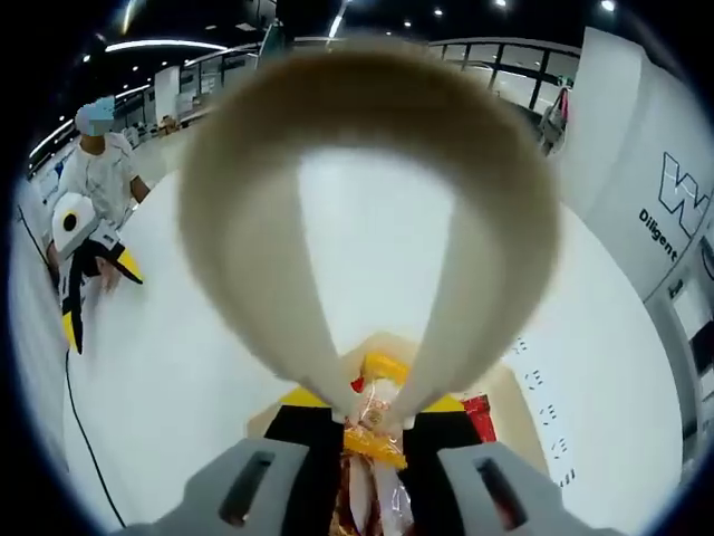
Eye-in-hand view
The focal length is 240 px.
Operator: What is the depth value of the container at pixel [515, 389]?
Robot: 14.1 centimetres
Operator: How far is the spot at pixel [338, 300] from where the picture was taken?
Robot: 21.9 centimetres
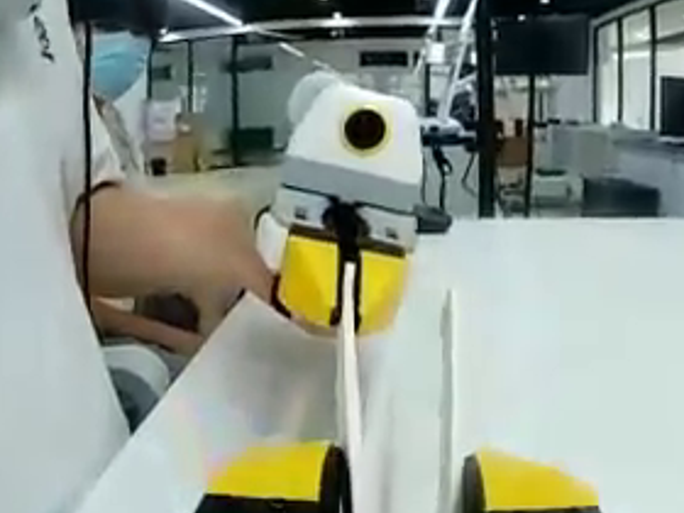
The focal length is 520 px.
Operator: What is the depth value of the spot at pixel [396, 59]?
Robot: 477.4 centimetres
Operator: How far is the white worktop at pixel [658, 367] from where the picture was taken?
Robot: 28.1 centimetres
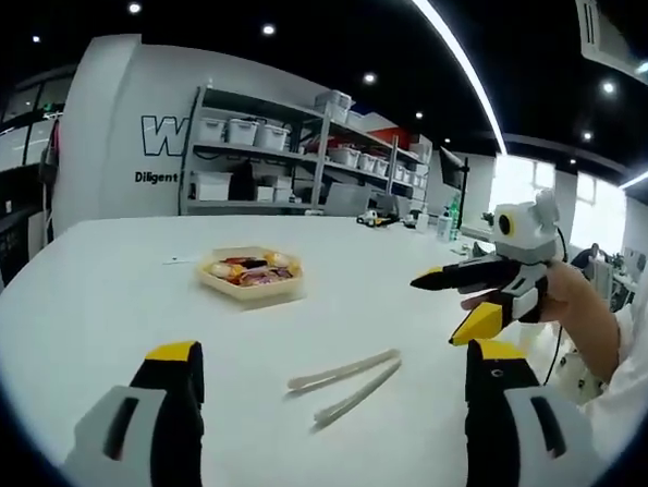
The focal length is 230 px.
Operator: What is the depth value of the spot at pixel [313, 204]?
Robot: 253.0 centimetres
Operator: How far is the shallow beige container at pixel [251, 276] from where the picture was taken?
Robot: 38.6 centimetres
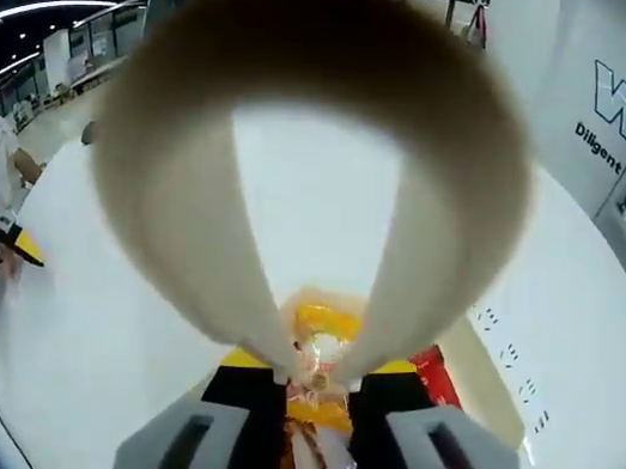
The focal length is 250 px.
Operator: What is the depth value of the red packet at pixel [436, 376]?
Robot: 12.6 centimetres
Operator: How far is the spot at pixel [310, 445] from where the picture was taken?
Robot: 9.7 centimetres
